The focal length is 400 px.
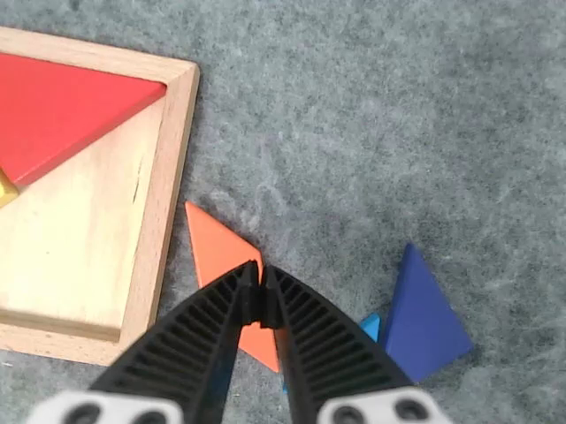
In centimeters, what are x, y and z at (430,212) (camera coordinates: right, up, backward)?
(5.8, 0.0, -16.8)

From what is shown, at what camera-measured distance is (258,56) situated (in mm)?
167

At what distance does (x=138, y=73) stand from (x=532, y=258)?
17.7cm

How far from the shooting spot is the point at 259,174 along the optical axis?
0.165 meters

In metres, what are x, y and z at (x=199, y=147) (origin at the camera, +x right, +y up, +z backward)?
(-0.038, 0.027, -0.165)

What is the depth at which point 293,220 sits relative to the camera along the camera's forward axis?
0.165m

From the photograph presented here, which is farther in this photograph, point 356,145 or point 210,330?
point 356,145

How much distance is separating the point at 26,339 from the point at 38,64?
0.105 metres

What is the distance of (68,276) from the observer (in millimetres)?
160

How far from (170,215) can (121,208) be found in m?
0.021

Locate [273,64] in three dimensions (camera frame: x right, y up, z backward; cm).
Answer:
(-0.8, 6.2, -16.7)

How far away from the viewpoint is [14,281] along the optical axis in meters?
0.158

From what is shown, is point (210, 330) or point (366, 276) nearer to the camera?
point (210, 330)

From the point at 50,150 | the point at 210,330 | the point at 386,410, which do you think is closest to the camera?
the point at 386,410

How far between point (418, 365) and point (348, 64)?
0.414ft

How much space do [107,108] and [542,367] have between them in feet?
0.674

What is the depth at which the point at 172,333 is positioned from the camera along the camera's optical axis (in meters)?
0.093

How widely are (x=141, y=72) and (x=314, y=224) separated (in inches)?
3.57

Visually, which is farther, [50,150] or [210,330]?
[50,150]

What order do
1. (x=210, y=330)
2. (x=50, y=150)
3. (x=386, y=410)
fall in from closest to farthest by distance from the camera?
(x=386, y=410), (x=210, y=330), (x=50, y=150)

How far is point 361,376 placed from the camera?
8.4 centimetres

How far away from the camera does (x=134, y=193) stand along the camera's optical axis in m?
0.162

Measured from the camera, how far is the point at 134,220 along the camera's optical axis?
16.1 cm
